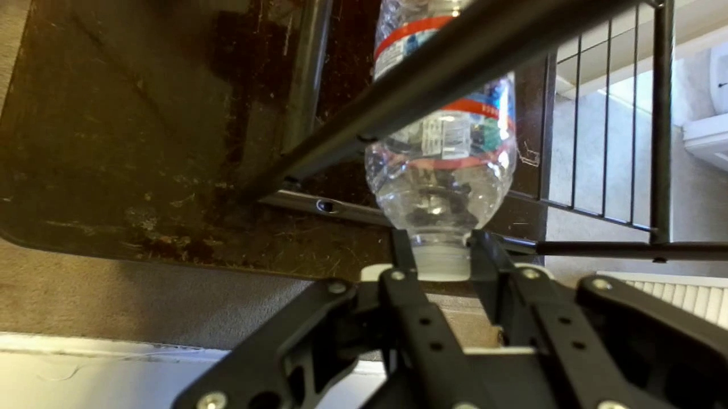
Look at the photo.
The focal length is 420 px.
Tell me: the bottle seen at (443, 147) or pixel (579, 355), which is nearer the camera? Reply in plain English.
Should be pixel (579, 355).
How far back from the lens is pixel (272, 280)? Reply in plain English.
The depth is 109 cm.
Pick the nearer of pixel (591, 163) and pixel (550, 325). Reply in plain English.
It's pixel (550, 325).
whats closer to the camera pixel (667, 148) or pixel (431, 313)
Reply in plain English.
That would be pixel (431, 313).
